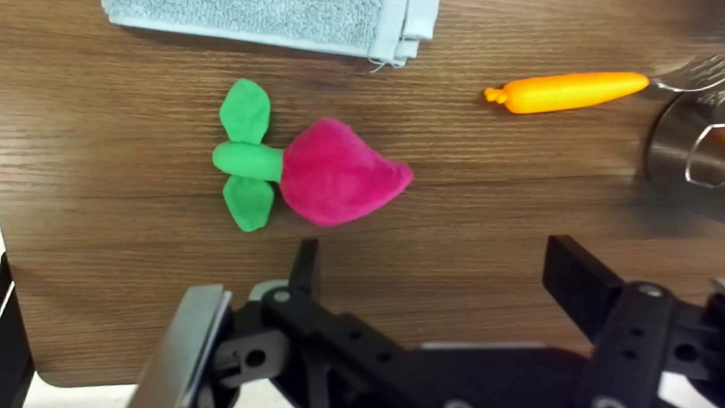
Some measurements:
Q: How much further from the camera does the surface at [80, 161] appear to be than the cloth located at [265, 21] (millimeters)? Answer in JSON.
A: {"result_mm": 32}
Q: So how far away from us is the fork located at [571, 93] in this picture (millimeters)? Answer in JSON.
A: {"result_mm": 241}
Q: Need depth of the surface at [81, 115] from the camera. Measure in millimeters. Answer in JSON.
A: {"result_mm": 235}
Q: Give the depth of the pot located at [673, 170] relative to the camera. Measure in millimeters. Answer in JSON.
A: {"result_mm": 265}
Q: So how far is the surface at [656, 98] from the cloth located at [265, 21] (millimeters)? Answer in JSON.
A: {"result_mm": 246}
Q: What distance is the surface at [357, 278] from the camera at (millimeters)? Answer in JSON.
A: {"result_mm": 292}
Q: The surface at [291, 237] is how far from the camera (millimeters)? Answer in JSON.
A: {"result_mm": 274}
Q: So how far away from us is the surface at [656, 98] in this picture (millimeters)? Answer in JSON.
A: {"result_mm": 269}
